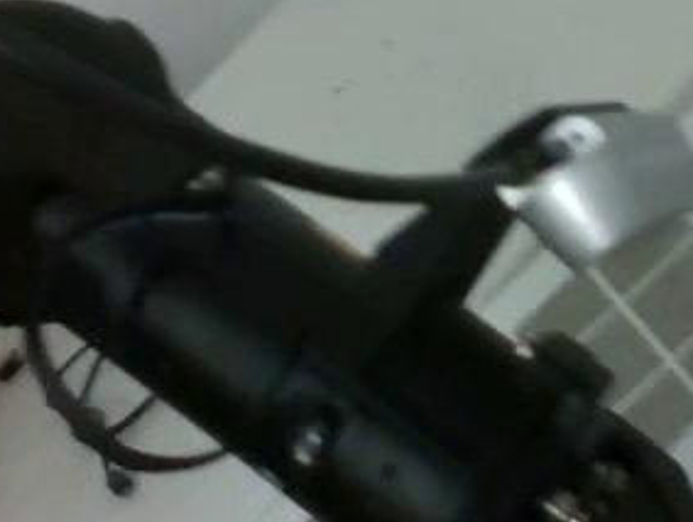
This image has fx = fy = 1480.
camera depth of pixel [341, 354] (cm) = 30.5
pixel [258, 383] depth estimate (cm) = 31.1
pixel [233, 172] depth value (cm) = 32.3
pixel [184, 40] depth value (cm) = 120.1
